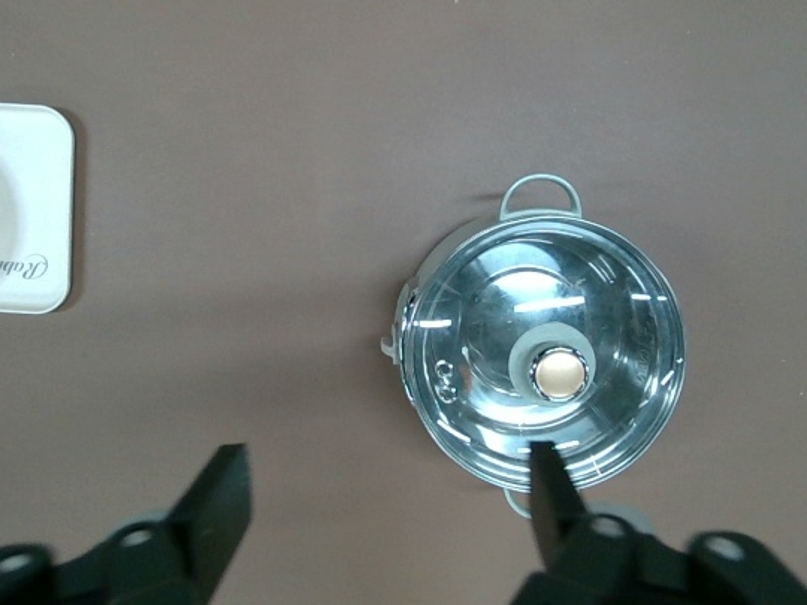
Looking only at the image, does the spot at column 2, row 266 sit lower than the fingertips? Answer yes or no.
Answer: No.
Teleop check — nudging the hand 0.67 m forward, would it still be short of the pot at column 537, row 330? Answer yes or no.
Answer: No.
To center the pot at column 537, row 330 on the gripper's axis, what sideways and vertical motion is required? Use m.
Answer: 0.102 to the right, 0.039 down
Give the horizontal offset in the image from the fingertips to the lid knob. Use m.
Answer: 0.115 to the right
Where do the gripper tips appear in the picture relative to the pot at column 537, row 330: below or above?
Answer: Below.
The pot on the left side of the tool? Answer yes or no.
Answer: No.
